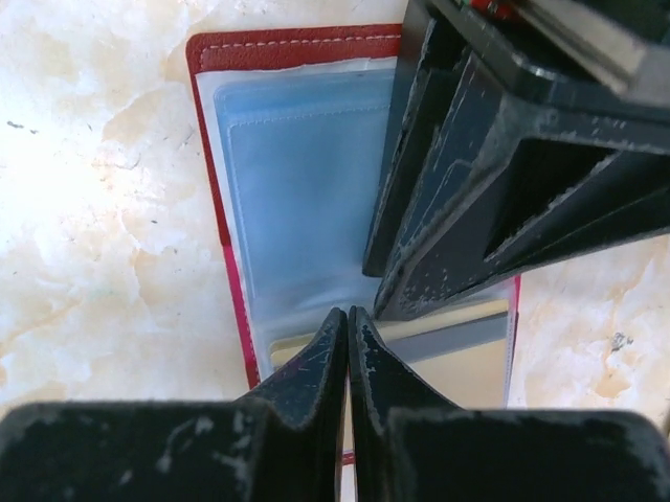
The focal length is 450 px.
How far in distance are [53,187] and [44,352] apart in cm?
5.4

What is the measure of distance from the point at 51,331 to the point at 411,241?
0.113 meters

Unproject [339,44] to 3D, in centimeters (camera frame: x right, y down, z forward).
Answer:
(0.1, -5.7, 12.4)

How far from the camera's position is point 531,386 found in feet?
0.640

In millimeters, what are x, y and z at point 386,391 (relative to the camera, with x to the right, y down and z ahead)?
(9, 25, 80)

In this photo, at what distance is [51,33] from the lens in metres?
0.113

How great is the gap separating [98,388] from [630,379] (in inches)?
8.97

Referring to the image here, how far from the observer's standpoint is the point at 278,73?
0.124 m

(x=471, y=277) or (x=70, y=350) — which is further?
(x=70, y=350)

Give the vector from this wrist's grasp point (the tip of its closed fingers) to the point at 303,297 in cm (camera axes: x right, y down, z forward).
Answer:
(-1.5, -0.6, 0.2)

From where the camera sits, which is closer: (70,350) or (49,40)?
(49,40)

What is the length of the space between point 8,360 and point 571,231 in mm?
165

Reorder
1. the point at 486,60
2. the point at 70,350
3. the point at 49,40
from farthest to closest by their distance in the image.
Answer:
the point at 70,350 > the point at 49,40 > the point at 486,60

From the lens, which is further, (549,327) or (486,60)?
(549,327)

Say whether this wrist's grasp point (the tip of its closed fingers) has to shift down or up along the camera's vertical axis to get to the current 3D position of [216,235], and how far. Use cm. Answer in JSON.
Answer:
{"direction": "up", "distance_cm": 2.6}

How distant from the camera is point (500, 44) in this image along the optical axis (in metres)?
0.073

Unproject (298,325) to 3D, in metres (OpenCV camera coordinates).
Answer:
(-0.012, 0.025, 0.155)

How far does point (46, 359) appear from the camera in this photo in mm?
145

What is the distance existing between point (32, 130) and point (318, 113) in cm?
7.4

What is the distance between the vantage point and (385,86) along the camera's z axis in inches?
5.10

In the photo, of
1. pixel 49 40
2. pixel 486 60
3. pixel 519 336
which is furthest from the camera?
pixel 519 336

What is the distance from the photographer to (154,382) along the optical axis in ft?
0.511

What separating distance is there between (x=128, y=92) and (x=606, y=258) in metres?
0.179

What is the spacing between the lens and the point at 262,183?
133 mm

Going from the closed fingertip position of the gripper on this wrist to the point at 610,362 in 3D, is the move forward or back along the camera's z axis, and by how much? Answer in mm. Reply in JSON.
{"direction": "forward", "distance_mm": 52}

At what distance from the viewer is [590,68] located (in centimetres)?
6.3

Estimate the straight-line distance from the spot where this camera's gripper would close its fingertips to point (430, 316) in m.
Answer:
0.029
